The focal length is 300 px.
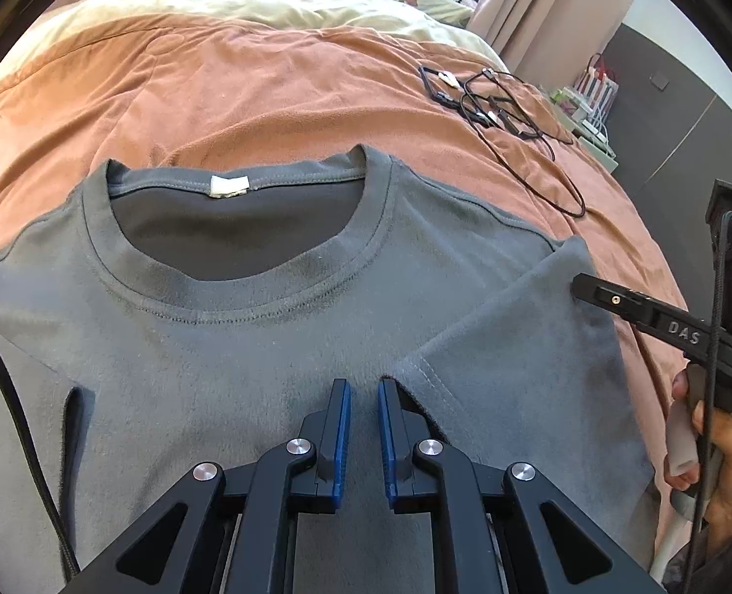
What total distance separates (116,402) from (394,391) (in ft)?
0.369

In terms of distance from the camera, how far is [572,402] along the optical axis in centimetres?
14.1

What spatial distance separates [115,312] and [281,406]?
85mm

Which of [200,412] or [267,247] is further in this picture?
[267,247]

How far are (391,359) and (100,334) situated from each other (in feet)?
0.429

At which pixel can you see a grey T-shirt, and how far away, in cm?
(270, 342), 11.8 cm

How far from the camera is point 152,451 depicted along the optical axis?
0.269 ft

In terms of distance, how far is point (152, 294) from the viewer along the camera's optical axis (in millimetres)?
108

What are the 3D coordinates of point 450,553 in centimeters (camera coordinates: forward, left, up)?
(4.1, -1.6, -4.9)

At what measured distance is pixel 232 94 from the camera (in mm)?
202

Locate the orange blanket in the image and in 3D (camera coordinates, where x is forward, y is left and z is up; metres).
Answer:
[260,90], at (0.213, 0.092, 0.185)

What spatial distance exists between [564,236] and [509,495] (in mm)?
255

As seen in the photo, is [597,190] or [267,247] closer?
[267,247]

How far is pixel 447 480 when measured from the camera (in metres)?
0.062

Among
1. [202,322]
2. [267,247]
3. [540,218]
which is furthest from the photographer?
[540,218]

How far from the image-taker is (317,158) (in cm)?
18.3

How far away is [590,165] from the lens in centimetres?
42.3

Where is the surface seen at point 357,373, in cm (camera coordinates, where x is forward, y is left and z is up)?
(12.2, 0.3, -3.1)

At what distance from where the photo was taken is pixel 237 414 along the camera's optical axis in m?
0.100
